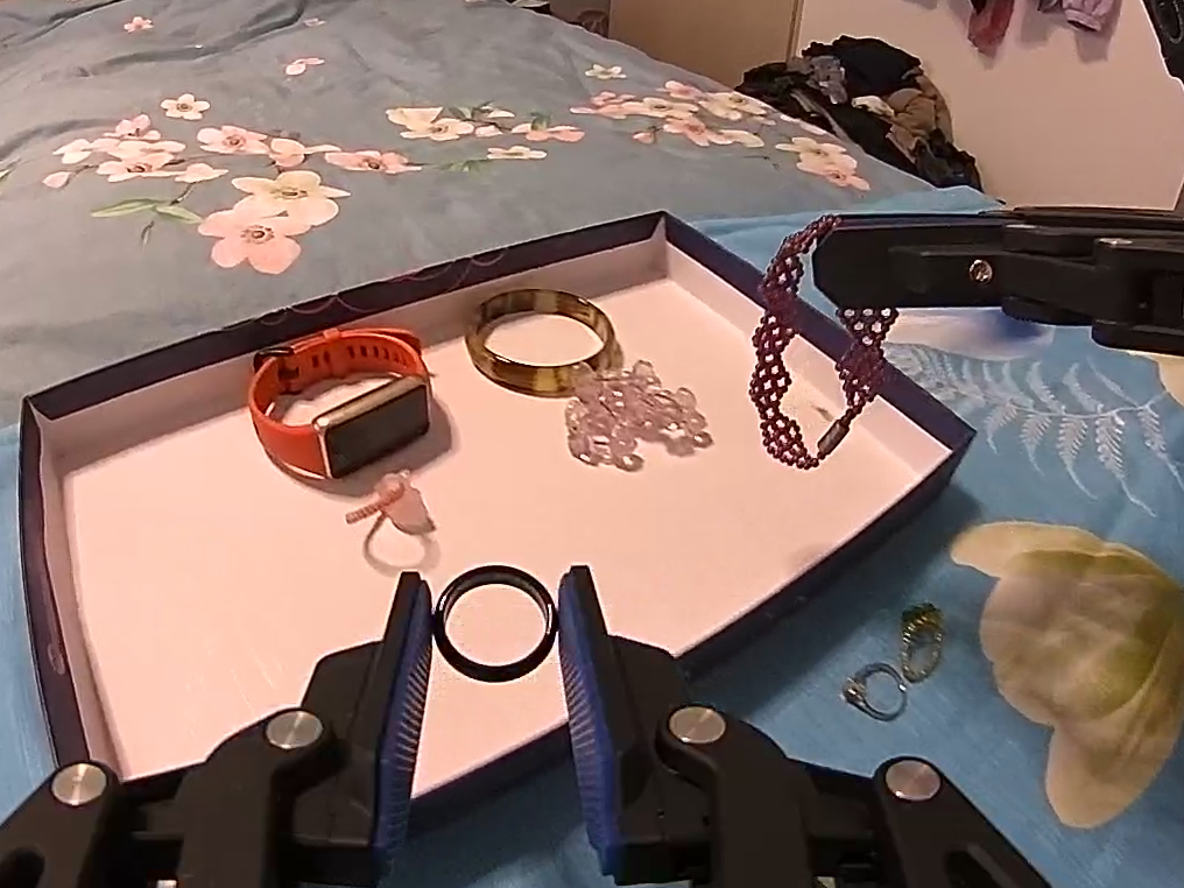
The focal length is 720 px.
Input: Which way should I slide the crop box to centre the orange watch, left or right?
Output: left
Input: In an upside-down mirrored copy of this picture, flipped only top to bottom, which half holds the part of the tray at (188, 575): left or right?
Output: left
